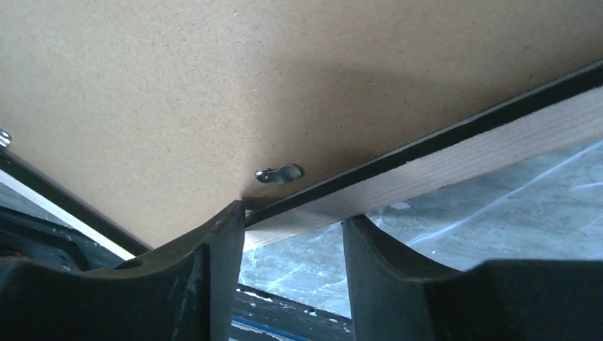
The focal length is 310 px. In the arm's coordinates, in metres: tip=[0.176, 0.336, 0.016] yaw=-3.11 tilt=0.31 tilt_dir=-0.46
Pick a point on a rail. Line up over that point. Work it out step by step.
Rail: at (462, 146)
Spot straight below the gripper: (295, 207)
Offset right in the picture ≈ 0.058 m
Offset up in the picture ≈ 0.056 m
Picture right, in the arm's axes = (cos(yaw), sin(yaw)) = (cos(-3.11), sin(-3.11)) = (-1.000, -0.032)
Picture up, in the arm's axes = (-sin(yaw), cos(yaw)) = (0.032, -1.000)
Move = offset right * picture right + offset up * picture up = 0.058 * (-1.000, -0.032) + 0.056 * (0.032, -1.000) = (-0.056, -0.058) m
New position = tip + move = (0.176, 0.336) + (-0.056, -0.058) = (0.120, 0.278) m
Distance to move = sqrt((-0.056)^2 + (-0.058)^2) = 0.081 m
Lined up before moving (within 0.02 m)? 0.081 >= 0.02, so no
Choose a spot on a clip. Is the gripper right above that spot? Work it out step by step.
Clip: at (279, 173)
Spot straight below the gripper: (295, 207)
Offset right in the picture ≈ -0.005 m
Offset up in the picture ≈ 0.024 m
Picture right, in the arm's axes = (cos(yaw), sin(yaw)) = (cos(-3.11), sin(-3.11)) = (-1.000, -0.032)
Picture up, in the arm's axes = (-sin(yaw), cos(yaw)) = (0.032, -1.000)
Move = offset right * picture right + offset up * picture up = -0.005 * (-1.000, -0.032) + 0.024 * (0.032, -1.000) = (0.006, -0.024) m
New position = tip + move = (0.176, 0.336) + (0.006, -0.024) = (0.182, 0.312) m
Distance to move = sqrt(0.006^2 + (-0.024)^2) = 0.025 m
Lined up (within 0.02 m)? 0.025 >= 0.02, so no
